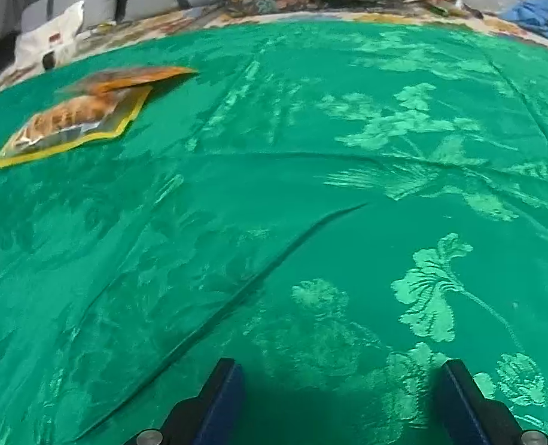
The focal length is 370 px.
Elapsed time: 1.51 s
Please verify whether the lens is less than 100 millimetres from the spot at (x=204, y=433). Reply YES or NO.
YES

Judging from the image, how far is the spot at (x=308, y=30) from the orange packet at (x=127, y=79), in millimeters? Roughly is fine.
232

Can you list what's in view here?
Green floral cloth, food packets, gripper fingers, patterned fabric, a white bag-like item, something blue

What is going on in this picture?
A two-fingered gripper is held over a wrinkled green cloth with a shiny floral pattern, with a couple of food packets lying at the upper left.

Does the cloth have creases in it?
Yes, it does.

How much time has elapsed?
The elapsed time is 1.51 s.

